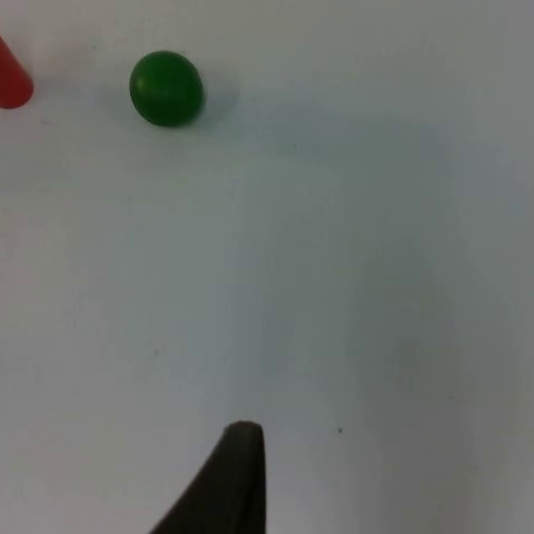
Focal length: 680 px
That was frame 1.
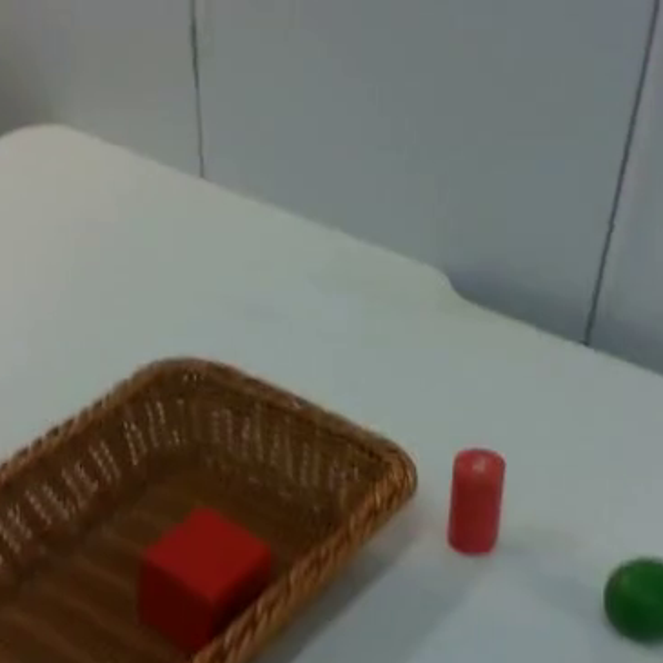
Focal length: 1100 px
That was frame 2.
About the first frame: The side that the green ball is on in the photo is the left.
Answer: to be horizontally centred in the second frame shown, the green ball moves left.
